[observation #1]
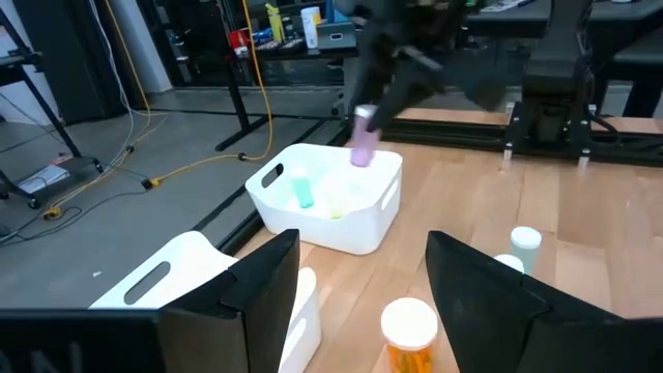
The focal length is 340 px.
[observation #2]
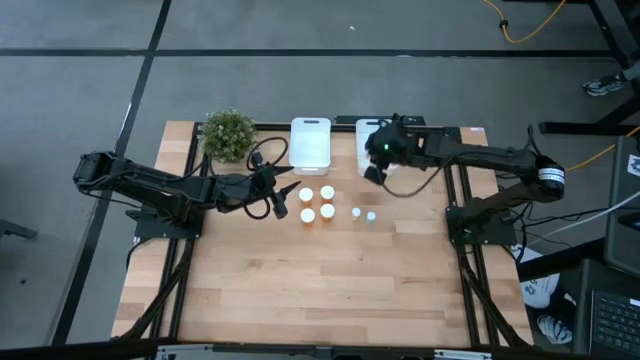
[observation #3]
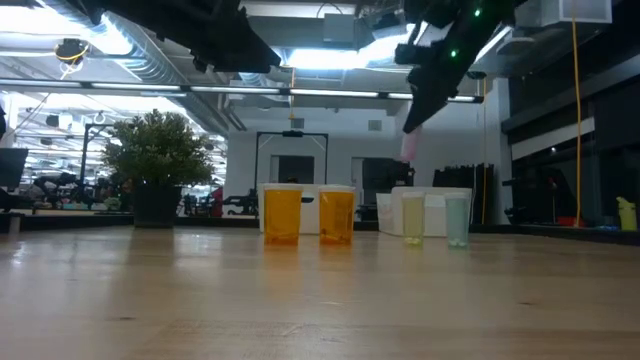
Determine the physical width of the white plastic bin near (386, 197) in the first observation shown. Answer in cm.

21.2

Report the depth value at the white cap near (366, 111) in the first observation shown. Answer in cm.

34.1

